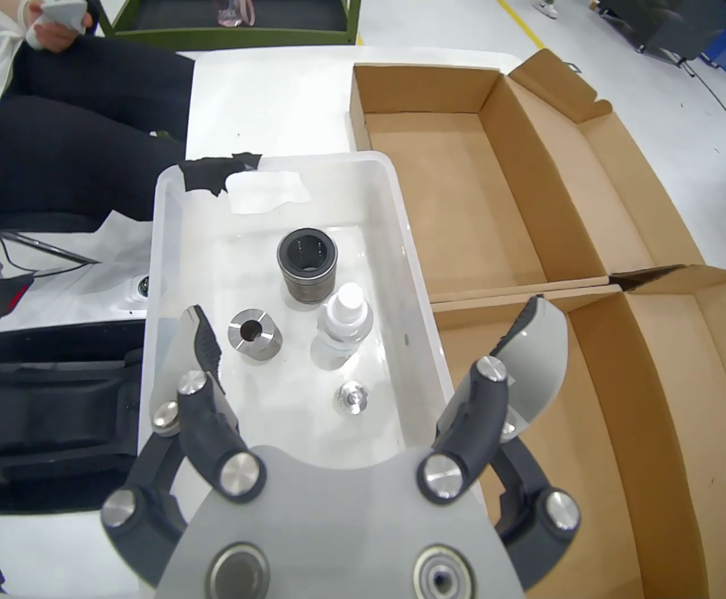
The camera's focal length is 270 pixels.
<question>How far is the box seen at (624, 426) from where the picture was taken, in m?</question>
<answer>The box seen at (624, 426) lies at roughly 0.248 metres from the camera.</answer>
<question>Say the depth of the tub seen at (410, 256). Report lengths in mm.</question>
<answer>The depth of the tub seen at (410, 256) is 208 millimetres.</answer>
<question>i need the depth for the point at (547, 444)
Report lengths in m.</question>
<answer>Looking through the camera, the point at (547, 444) is about 0.254 metres away.</answer>
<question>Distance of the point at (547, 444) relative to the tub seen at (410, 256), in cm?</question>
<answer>The distance from the tub seen at (410, 256) to the point at (547, 444) is 23.7 centimetres.</answer>
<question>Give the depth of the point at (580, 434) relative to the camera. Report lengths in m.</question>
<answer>Measured from the camera, the point at (580, 434) is 0.260 metres away.</answer>
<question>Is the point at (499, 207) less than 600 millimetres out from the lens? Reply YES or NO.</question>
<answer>YES</answer>
